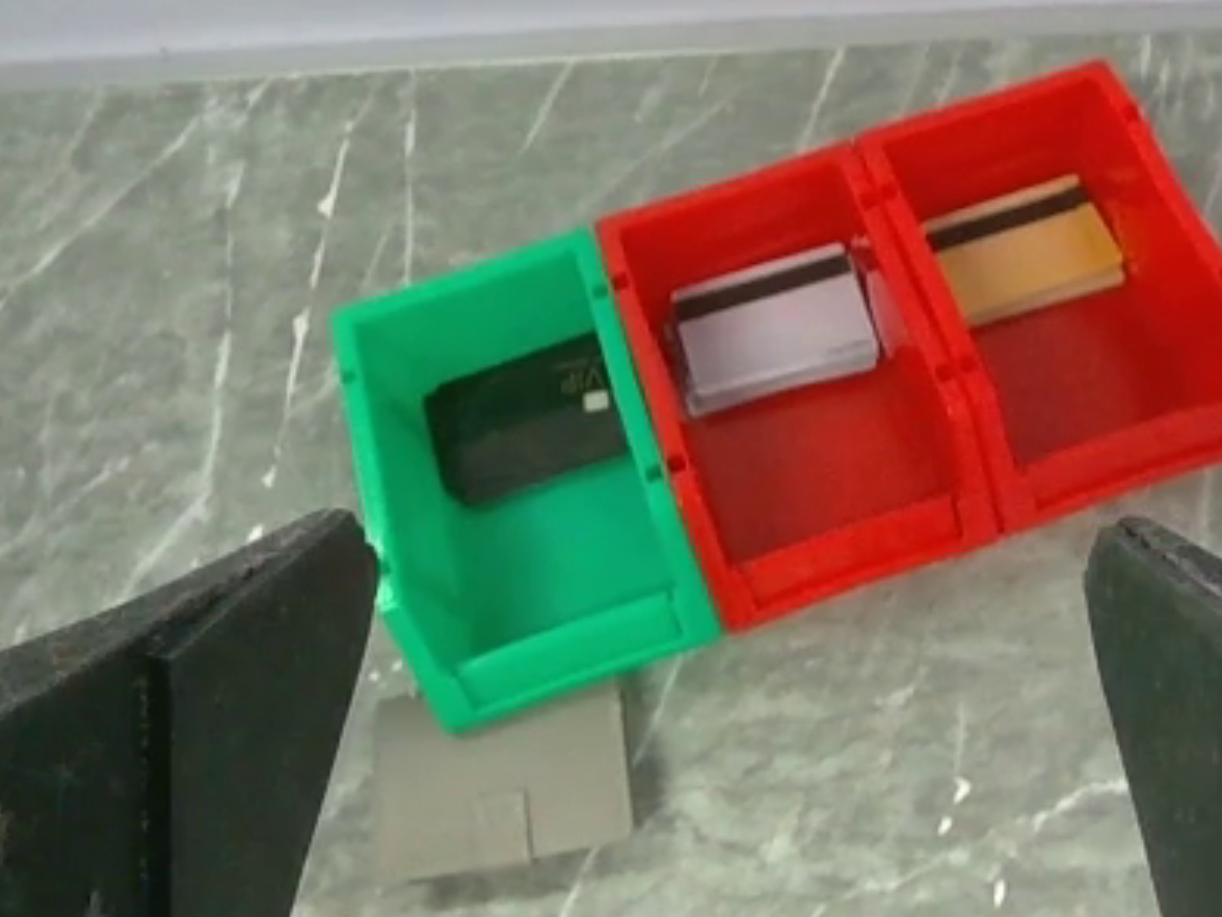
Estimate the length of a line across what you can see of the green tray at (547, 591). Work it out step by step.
Actual size ≈ 18.4 cm
Edge pixels: (439, 278), (572, 687)
Apparent size = sqrt((572 - 439)^2 + (687 - 278)^2) = 430 px
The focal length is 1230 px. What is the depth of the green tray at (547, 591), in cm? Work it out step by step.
Depth = focal length * actual size / apparent size = 1230 * 18.4 / 430 = 52.6 cm
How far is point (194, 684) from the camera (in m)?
0.105
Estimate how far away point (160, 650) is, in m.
0.103
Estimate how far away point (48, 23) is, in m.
0.709
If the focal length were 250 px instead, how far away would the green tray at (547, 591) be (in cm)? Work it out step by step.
Depth = focal length * actual size / apparent size = 250 * 18.4 / 430 = 10.7 cm
